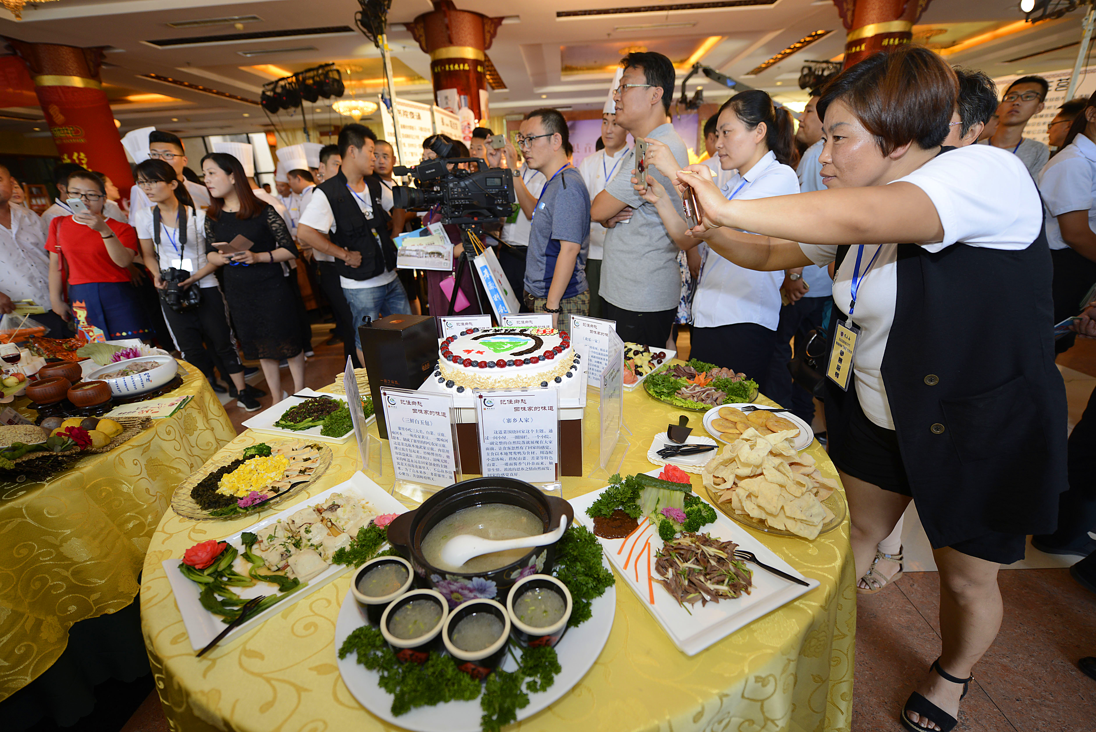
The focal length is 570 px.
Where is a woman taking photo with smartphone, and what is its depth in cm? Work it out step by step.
Location: (721, 280)
Opposite edges: (728, 368), (743, 91)
Size in the image = sqrt((743 - 728)^2 + (368 - 91)^2) = 277 px
Actual size ≈ 89.1 cm
Distance from the camera = focal length * actual size / size in the image = 570 * 89.1 / 277 = 183.3 cm
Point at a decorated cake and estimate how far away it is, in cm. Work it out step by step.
Location: (506, 359)
Opposite edges: (438, 362), (579, 356)
Size in the image = sqrt((579 - 438)^2 + (362 - 356)^2) = 141 px
Actual size ≈ 30.3 cm
Distance from the camera = focal length * actual size / size in the image = 570 * 30.3 / 141 = 122.5 cm
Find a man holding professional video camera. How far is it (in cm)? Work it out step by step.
Location: (356, 232)
Opposite edges: (339, 133), (363, 359)
Size in the image = sqrt((363 - 339)^2 + (359 - 133)^2) = 227 px
Actual size ≈ 115.3 cm
Distance from the camera = focal length * actual size / size in the image = 570 * 115.3 / 227 = 289.5 cm
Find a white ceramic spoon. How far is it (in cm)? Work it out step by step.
Location: (491, 545)
Opposite edges: (442, 553), (566, 529)
Size in the image = sqrt((566 - 442)^2 + (553 - 529)^2) = 126 px
Actual size ≈ 19.0 cm
Distance from the camera = focal length * actual size / size in the image = 570 * 19.0 / 126 = 86.0 cm
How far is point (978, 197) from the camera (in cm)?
92.3
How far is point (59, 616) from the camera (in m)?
1.270
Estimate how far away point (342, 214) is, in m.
2.793
